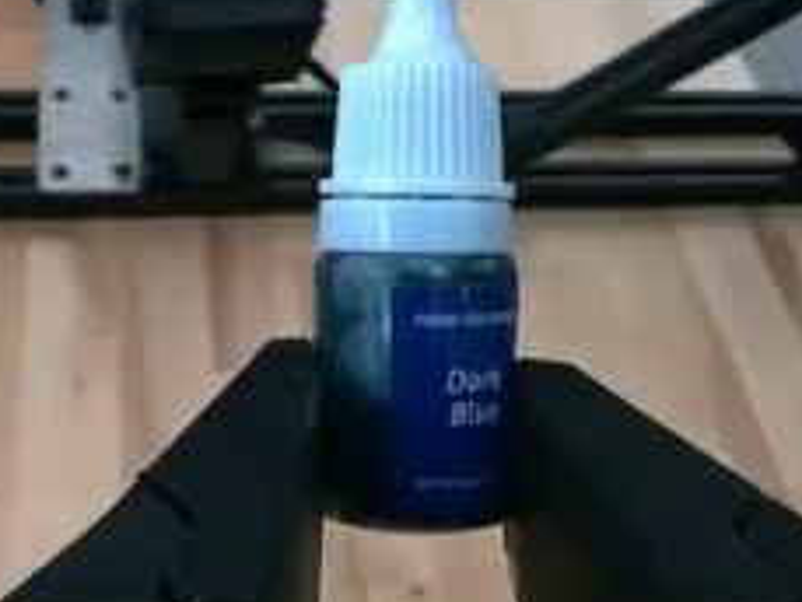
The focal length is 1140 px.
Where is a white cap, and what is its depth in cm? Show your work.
Location: (418, 190)
Endpoints: (337, 113), (499, 113)
Size in pixels = 499 - 337 = 162 px
Actual size ≈ 1.4 cm
Distance from the camera = focal length × actual size / size in pixels = 1140 × 1.4 / 162 = 9.9 cm
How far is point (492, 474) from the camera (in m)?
0.096
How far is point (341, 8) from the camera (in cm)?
70.6
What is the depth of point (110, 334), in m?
0.540
